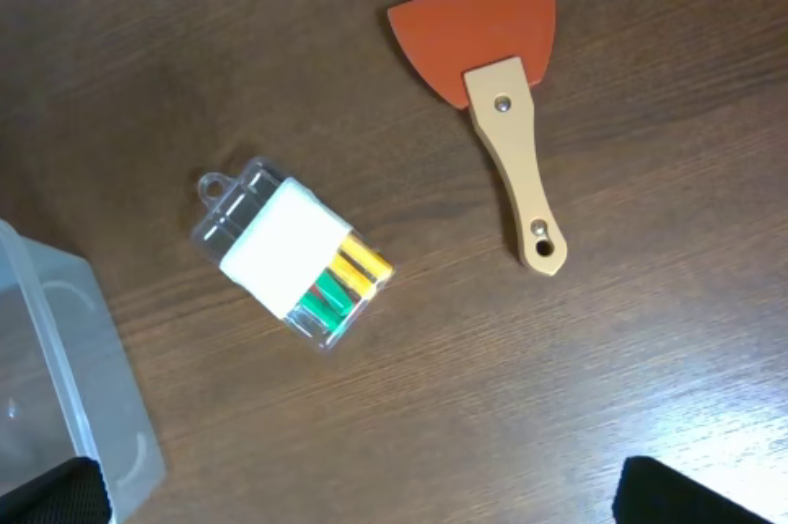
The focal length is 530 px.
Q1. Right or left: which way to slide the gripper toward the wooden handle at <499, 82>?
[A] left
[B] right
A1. B

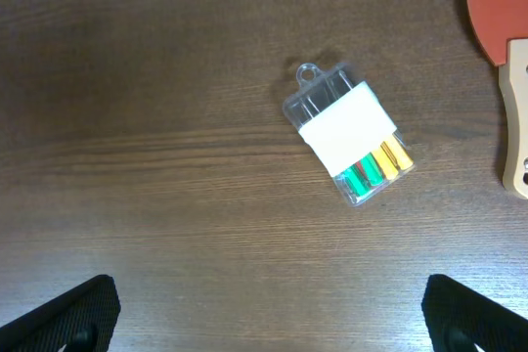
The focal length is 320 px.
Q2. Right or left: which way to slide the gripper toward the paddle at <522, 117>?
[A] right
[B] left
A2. A

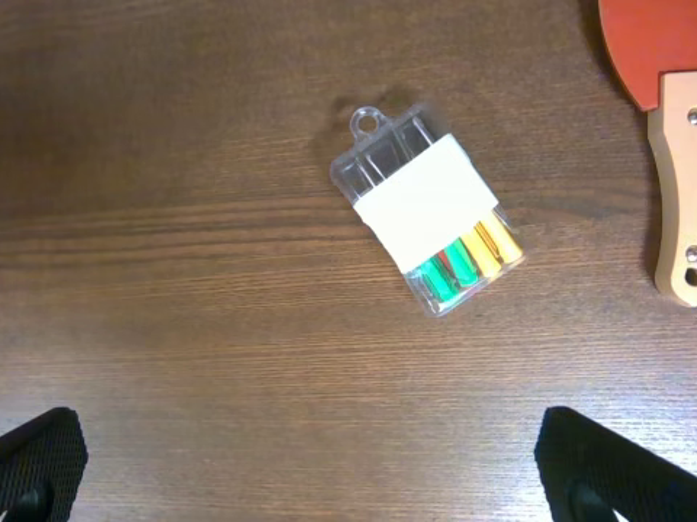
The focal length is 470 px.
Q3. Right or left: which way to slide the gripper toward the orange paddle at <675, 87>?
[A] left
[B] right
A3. B

